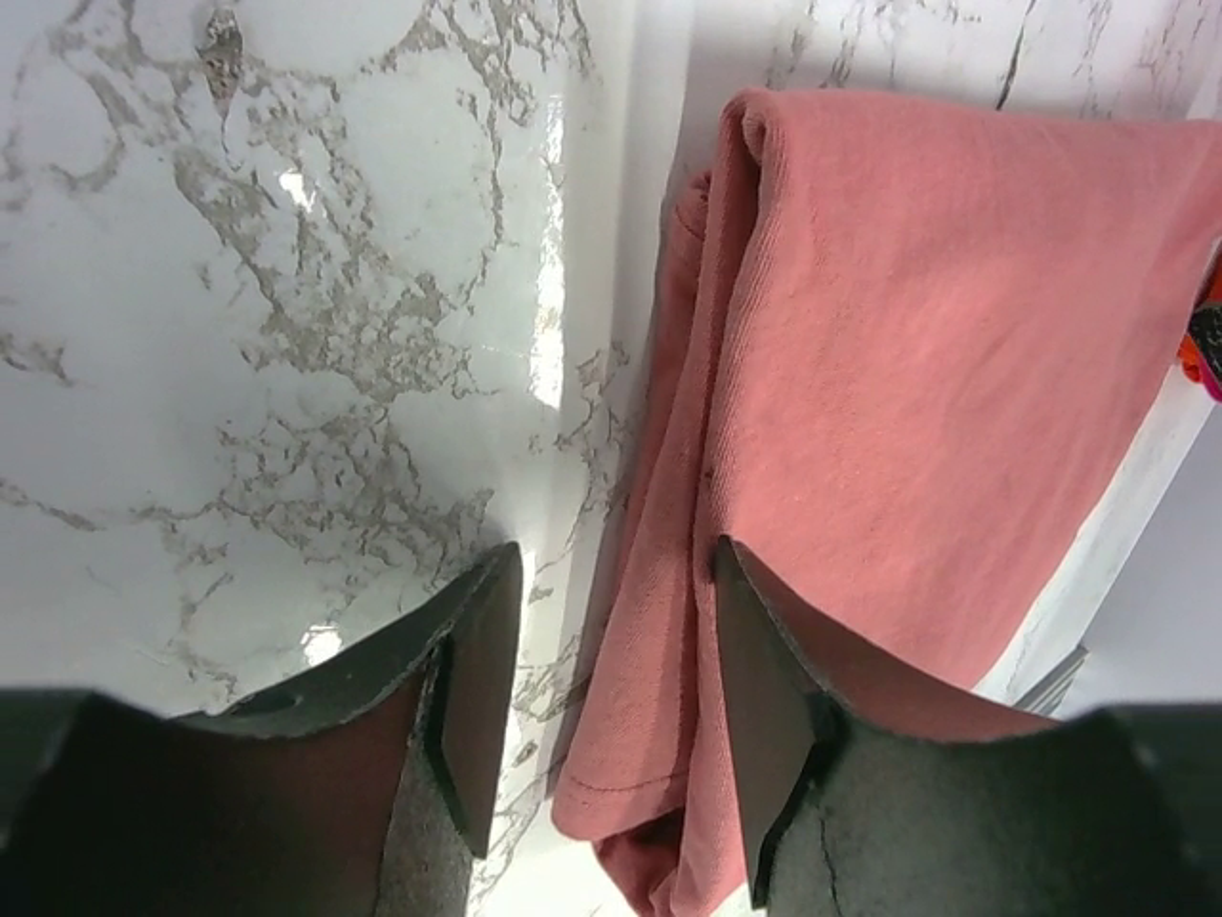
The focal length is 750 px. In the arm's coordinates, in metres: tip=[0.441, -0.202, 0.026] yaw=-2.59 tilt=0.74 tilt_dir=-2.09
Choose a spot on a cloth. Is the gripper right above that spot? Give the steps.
Cloth: pixel (923, 319)
Going straight down, the gripper lands at: (570, 521)
Offset right in the image ≈ 0.075 m
Offset up in the image ≈ 0.036 m
Image right, in the arm's axes = (cos(yaw), sin(yaw)) = (cos(-2.59), sin(-2.59)) = (-0.852, -0.524)
Image up, in the arm's axes = (-sin(yaw), cos(yaw)) = (0.524, -0.852)
Move = offset right × image right + offset up × image up = 0.075 × (-0.852, -0.524) + 0.036 × (0.524, -0.852) = (-0.045, -0.070) m
Target = tip + move = (0.441, -0.202) + (-0.045, -0.070) = (0.396, -0.272) m
Length of the move = √((-0.045)² + (-0.070)²) = 0.083 m
Lined up (within 0.02 m)? 0.083 ≥ 0.02, so no
